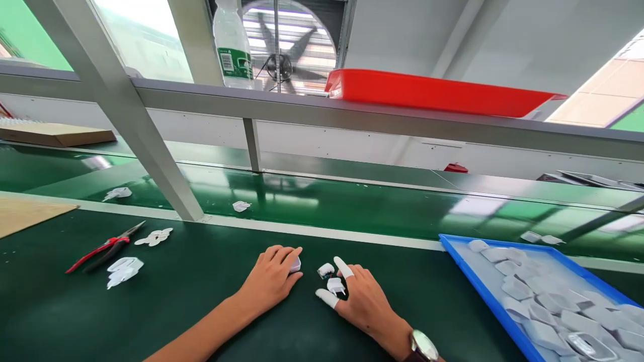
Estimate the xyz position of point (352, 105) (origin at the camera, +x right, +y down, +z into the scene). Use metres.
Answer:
(0.051, -0.171, 0.268)

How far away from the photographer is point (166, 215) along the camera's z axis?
0.50 metres

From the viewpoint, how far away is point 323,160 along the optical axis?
6.404 feet

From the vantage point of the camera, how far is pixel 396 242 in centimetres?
44.9

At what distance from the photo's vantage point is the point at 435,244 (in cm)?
48.4

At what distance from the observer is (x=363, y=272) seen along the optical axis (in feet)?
1.09

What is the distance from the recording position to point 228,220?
502 mm

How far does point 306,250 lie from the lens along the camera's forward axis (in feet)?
1.36

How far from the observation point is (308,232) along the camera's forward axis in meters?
0.47

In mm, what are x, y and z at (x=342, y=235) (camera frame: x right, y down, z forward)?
(57, 202, 445)

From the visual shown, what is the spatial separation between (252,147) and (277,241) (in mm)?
588

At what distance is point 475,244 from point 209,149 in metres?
1.88

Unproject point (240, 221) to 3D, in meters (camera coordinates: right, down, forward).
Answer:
(-0.261, 0.168, 0.500)

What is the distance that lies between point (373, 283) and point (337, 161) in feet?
5.87

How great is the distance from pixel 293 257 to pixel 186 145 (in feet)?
5.02

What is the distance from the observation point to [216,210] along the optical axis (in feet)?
1.80
